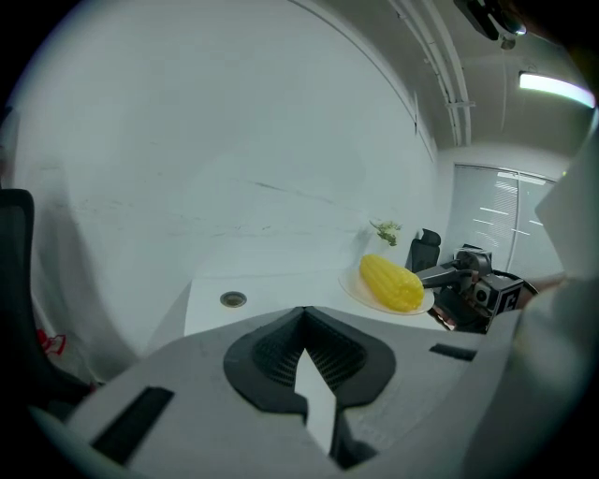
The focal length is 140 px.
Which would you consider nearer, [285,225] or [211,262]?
[211,262]

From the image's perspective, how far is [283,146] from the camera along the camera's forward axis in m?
0.433

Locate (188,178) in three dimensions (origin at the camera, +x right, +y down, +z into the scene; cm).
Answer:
(-31.6, -17.2, 31.6)

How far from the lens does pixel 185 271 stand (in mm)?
369

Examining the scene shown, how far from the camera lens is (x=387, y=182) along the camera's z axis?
0.828 m

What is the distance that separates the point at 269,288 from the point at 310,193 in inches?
15.13

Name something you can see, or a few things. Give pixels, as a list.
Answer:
- corn [391, 283]

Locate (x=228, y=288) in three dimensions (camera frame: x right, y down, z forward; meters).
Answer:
(-0.224, 0.151, 0.394)

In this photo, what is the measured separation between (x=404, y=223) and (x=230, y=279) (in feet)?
4.631

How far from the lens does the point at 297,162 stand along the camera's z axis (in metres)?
0.475

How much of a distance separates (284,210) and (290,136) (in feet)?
0.895

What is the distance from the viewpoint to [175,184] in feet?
0.985

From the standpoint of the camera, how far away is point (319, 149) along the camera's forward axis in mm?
508

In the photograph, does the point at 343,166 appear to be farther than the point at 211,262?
Yes

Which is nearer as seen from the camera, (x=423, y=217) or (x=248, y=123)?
(x=248, y=123)

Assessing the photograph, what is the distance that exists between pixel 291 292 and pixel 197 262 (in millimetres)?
320

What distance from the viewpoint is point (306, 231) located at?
0.575 m

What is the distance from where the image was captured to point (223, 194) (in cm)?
38.0
